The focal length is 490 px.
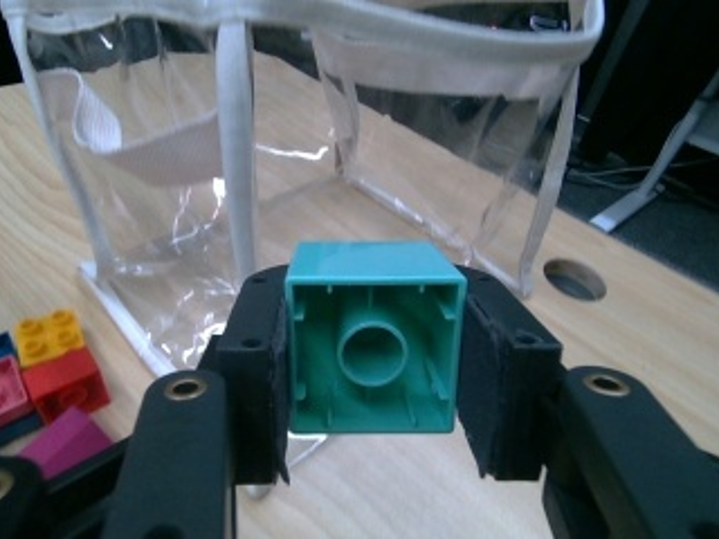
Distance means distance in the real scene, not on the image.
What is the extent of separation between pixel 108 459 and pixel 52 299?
286 mm

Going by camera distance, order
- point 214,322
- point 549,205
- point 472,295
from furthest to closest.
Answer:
point 549,205 > point 214,322 > point 472,295

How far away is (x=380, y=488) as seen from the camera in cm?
24.5

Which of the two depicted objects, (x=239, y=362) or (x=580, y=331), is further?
(x=580, y=331)

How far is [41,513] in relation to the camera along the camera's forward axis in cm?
5.2

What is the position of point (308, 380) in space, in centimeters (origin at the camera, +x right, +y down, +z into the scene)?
(-1.0, 2.1, 9.3)

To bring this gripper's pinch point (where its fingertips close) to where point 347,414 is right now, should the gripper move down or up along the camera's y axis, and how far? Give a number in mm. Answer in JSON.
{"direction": "down", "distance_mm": 18}

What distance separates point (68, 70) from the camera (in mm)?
238

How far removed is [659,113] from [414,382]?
2201mm

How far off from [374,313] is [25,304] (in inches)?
11.49

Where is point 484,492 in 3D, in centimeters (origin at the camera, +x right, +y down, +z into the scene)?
(6.3, 11.5, 25.3)

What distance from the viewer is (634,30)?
1.807 m

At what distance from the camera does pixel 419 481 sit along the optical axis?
251mm

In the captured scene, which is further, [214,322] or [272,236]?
[272,236]

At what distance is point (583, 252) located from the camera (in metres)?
0.423

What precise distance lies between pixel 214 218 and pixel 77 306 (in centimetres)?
11.8

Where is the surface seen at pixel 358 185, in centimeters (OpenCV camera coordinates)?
(-0.2, -7.6, 44.2)

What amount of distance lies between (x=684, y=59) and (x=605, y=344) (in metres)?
1.876

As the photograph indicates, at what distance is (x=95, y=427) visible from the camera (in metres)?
0.215

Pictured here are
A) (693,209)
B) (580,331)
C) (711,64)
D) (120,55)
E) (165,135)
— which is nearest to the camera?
(165,135)

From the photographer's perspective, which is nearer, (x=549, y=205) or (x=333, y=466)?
(x=333, y=466)

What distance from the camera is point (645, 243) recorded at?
1693 millimetres

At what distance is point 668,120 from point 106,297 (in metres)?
2.114

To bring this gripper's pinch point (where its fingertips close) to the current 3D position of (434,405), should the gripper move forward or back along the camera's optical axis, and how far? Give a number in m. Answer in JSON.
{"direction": "back", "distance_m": 0.019}

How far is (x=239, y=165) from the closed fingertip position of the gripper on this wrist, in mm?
73

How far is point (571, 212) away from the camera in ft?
5.846

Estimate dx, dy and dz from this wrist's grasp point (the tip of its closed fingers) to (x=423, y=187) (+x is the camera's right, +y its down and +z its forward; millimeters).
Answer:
(57, -84, 341)
